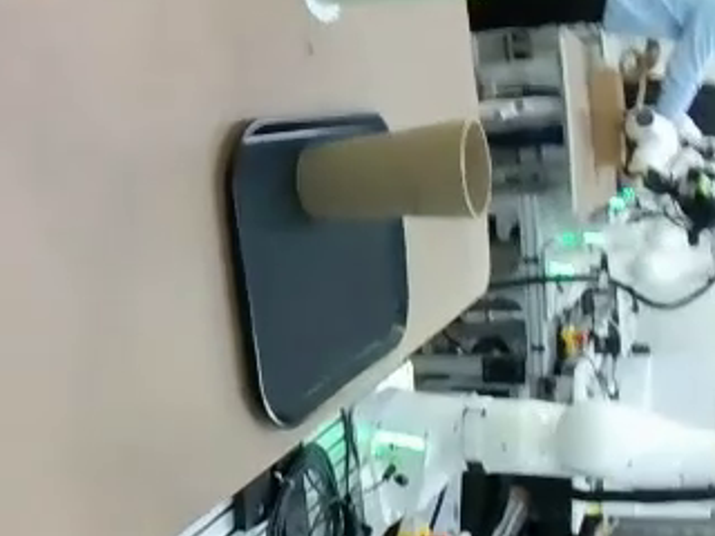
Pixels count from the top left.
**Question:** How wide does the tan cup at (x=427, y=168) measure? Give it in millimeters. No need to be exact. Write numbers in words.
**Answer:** Seventy millimetres

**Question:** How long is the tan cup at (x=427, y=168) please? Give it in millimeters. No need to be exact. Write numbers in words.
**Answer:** One hundred seventy millimetres

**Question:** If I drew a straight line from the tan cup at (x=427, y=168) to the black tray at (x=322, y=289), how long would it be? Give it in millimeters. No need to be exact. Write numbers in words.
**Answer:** One hundred seventy-two millimetres

